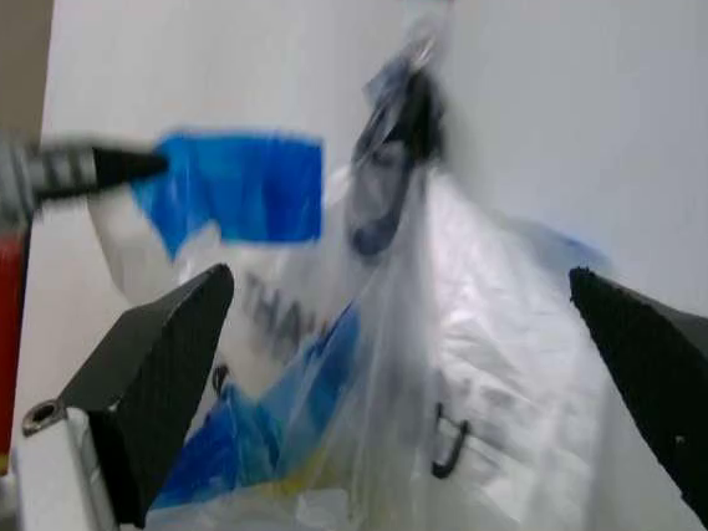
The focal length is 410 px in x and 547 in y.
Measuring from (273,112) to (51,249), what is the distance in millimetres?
537

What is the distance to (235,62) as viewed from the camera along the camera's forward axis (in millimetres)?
448

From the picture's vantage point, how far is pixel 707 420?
7.6 cm

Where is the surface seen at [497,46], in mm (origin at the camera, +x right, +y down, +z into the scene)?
(102, -117, 289)

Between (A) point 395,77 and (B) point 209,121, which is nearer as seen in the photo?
(A) point 395,77

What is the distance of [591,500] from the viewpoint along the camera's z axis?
0.780 feet

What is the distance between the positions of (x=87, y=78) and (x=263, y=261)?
50.5 centimetres

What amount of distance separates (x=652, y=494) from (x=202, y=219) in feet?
0.90

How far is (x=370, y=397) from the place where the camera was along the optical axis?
0.28 m

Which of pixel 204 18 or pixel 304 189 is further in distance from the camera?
pixel 204 18

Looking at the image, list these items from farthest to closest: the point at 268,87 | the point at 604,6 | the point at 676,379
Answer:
the point at 268,87 → the point at 604,6 → the point at 676,379

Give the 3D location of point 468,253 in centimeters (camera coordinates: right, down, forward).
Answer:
(7.2, -0.6, 25.4)

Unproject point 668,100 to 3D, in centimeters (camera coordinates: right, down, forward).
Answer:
(18.3, -7.2, 23.2)

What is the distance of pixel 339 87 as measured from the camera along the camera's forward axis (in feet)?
1.20

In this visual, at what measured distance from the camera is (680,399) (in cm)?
8.2

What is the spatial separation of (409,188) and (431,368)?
97 mm

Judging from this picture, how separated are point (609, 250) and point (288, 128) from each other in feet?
0.93

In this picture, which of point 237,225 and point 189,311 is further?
point 237,225

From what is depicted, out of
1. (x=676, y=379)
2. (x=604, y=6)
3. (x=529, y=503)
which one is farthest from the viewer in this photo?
(x=604, y=6)

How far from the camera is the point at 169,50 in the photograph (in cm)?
52.3

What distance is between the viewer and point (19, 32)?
1.72m

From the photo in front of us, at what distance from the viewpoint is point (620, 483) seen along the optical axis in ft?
0.76

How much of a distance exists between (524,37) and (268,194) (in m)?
0.20
